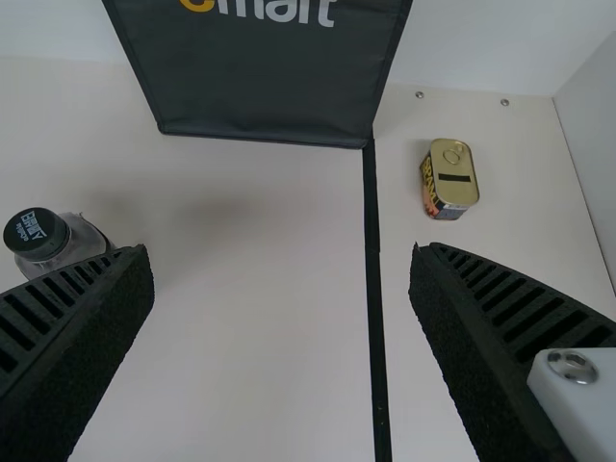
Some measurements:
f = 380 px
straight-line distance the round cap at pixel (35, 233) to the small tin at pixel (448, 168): 43.9cm
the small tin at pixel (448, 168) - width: 6.3cm
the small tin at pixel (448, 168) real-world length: 10.7cm
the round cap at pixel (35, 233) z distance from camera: 28.3cm
